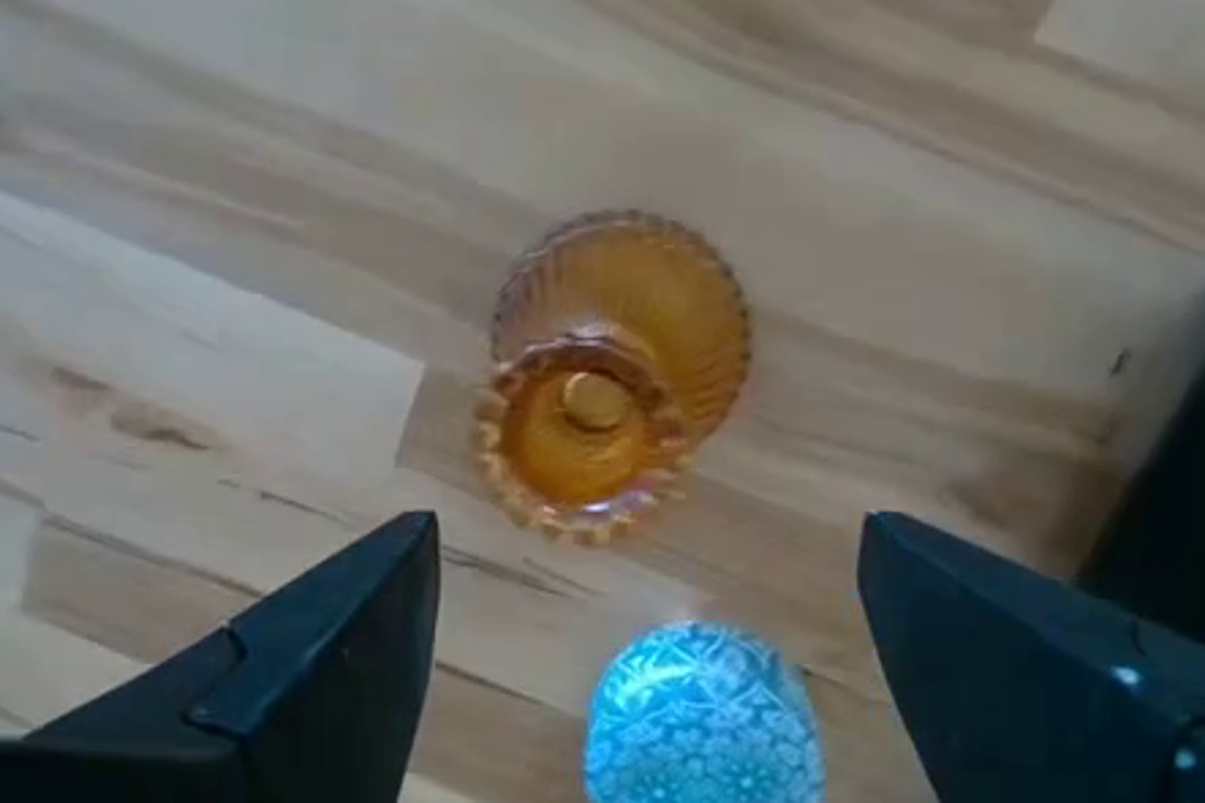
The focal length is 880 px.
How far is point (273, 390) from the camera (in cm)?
25.9
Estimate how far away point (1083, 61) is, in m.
0.209
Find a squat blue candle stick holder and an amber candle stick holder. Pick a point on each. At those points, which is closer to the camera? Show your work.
Squat blue candle stick holder: pixel (703, 747), depth: about 22.3 cm
Amber candle stick holder: pixel (624, 338), depth: about 15.2 cm
Compare the depths: 15.2 < 22.3
Answer: amber candle stick holder
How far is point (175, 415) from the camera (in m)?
0.265
